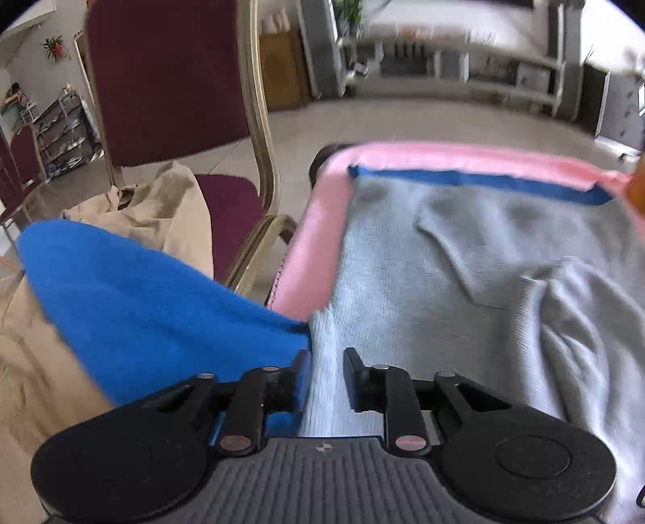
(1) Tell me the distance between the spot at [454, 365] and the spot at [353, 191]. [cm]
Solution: 24.6
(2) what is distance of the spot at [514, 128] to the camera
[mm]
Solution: 1396
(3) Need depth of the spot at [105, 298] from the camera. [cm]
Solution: 19.6
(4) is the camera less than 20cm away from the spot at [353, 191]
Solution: no
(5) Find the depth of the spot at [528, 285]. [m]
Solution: 0.212
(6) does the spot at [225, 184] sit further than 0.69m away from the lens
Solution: no
